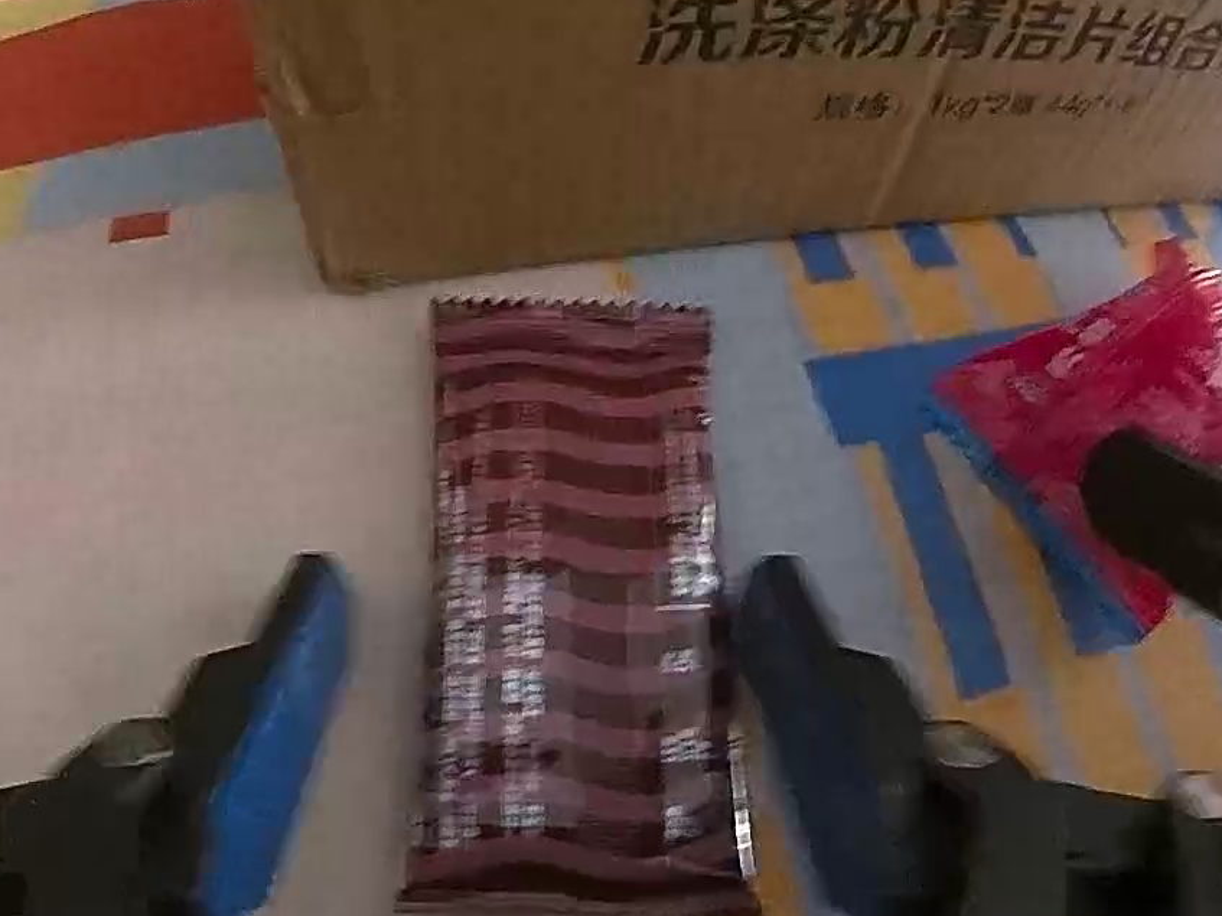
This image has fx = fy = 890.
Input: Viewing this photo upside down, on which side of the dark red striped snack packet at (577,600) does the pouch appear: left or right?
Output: left
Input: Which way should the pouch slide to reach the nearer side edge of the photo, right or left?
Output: right
